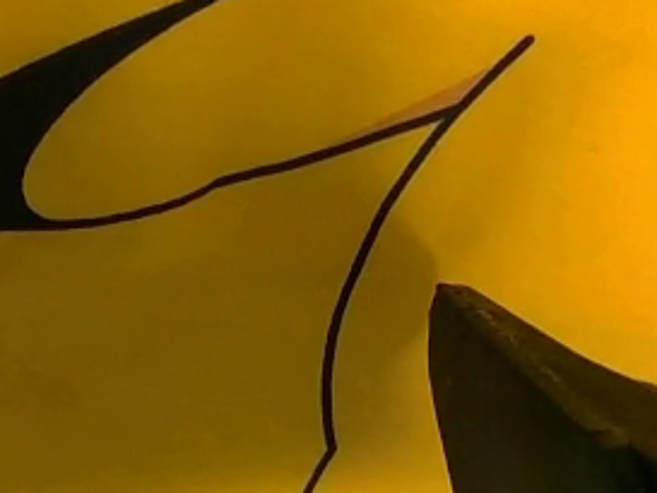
- distance from camera to the point at (655, 63): 0.145m
- depth gap the point at (150, 436) vs the point at (535, 66): 0.025m
- larger camera distance the point at (200, 357) or the point at (554, 3): The point at (200, 357)
- line length the point at (610, 347) to the point at (160, 260): 0.082m
- spatial distance the point at (150, 436) to the point at (535, 66): 0.089m
- the point at (610, 347) camera depth: 0.176m
